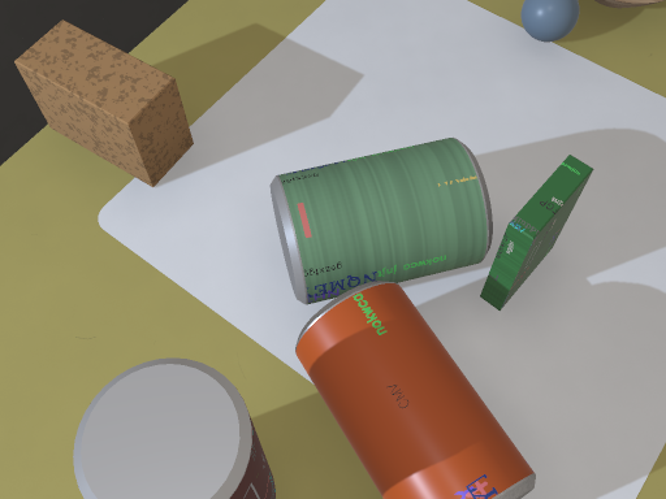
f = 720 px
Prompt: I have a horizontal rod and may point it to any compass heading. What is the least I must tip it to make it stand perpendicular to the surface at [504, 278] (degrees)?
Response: around 0°

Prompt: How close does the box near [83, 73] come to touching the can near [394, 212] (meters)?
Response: around 0.083 m

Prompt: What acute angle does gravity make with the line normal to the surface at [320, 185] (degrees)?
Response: around 13°

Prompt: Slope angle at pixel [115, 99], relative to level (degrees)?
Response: around 0°

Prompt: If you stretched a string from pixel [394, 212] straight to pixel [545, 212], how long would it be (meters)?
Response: around 0.075 m

